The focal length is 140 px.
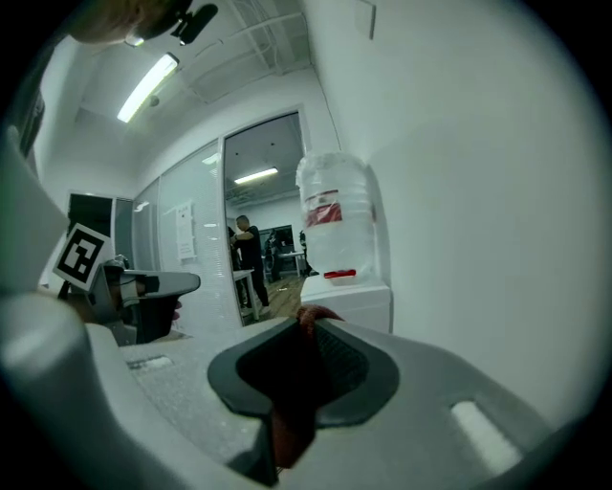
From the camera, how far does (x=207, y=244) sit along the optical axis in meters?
1.346

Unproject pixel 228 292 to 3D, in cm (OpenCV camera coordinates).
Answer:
(-80.1, 45.5, 132.5)

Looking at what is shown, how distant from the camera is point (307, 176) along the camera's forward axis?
1.500 feet

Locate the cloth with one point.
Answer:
[289,421]

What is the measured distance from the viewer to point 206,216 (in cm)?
134.2

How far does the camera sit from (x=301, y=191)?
501 mm

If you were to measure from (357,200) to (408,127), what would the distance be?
0.824ft

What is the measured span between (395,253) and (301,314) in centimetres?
36.5

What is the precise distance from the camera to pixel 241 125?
123.4 cm

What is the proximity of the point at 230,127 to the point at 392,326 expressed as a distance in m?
2.160

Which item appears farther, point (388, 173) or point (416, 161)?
point (388, 173)

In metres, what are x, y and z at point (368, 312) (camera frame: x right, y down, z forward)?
(0.186, 0.199, 0.401)

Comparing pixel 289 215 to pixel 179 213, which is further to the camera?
pixel 289 215

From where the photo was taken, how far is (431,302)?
0.700 ft

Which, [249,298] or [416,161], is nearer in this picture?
[416,161]

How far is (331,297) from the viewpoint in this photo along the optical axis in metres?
0.412

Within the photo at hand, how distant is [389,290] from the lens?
1.305 feet

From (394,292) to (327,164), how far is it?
0.452 meters
